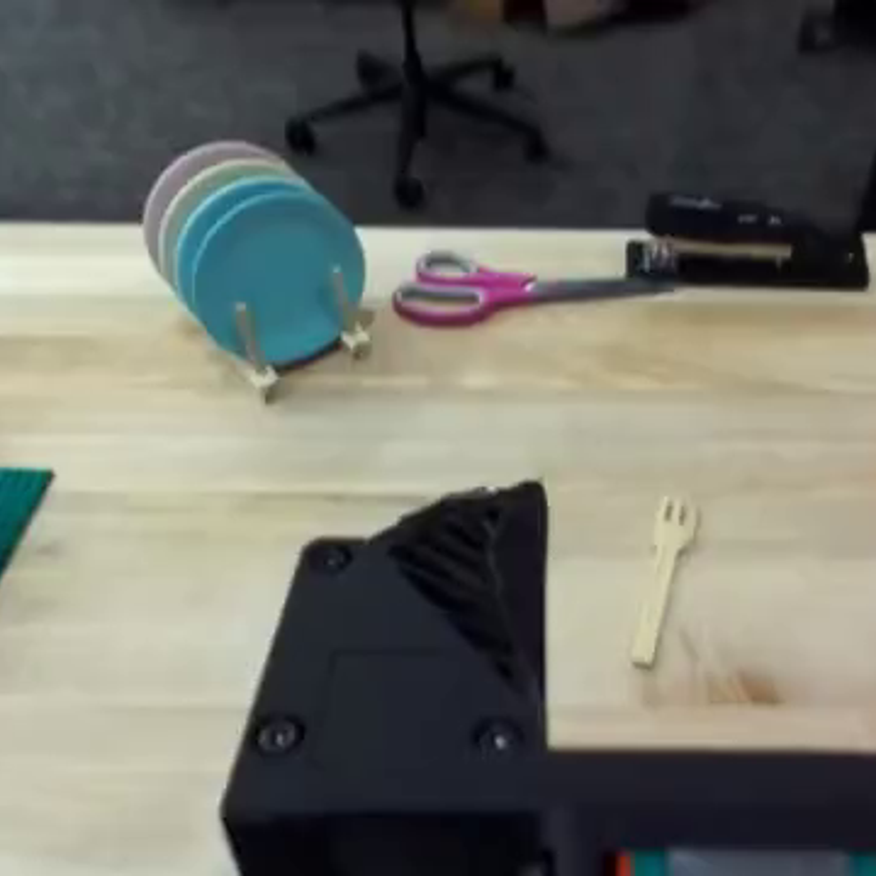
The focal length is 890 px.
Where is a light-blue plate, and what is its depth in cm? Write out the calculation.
Pixel: (283, 239)
Edge pixels: (217, 341), (342, 215)
Apparent span = sqrt((342 - 217)^2 + (341 - 215)^2) = 177 px
True span: about 11.2 cm
Depth = focal length * true span / apparent span = 890 * 11.2 / 177 = 56.3 cm
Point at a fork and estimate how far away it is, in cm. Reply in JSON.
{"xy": [680, 514], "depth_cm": 53.4}
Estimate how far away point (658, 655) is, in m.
0.477
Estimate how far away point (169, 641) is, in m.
0.475
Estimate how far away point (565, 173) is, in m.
2.284
